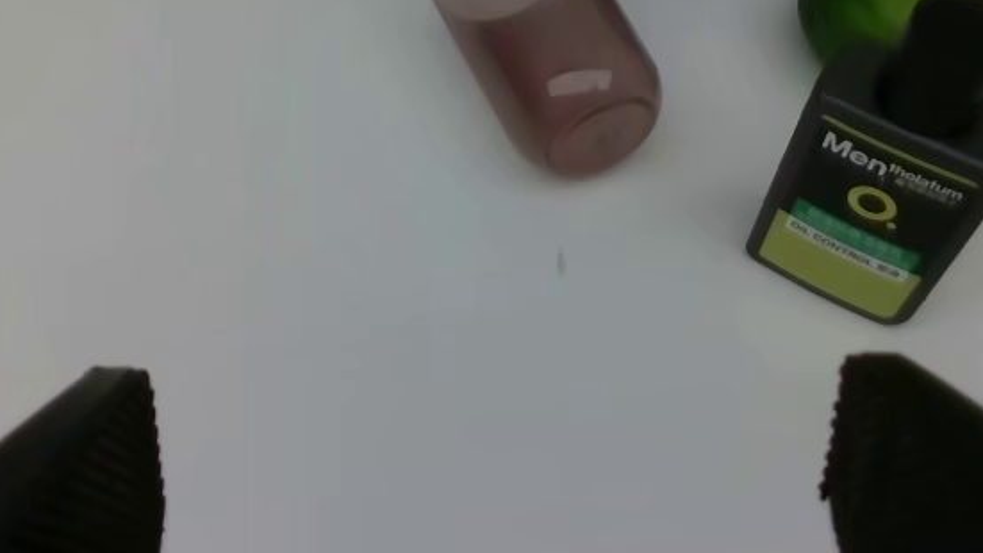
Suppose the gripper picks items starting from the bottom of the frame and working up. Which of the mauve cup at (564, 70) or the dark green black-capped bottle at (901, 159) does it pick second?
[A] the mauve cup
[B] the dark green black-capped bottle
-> [A]
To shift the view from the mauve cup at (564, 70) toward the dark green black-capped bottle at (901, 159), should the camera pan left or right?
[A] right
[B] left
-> [A]
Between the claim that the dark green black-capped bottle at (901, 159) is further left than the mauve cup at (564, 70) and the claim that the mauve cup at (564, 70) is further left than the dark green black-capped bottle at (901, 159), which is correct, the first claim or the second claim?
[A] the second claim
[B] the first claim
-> [A]
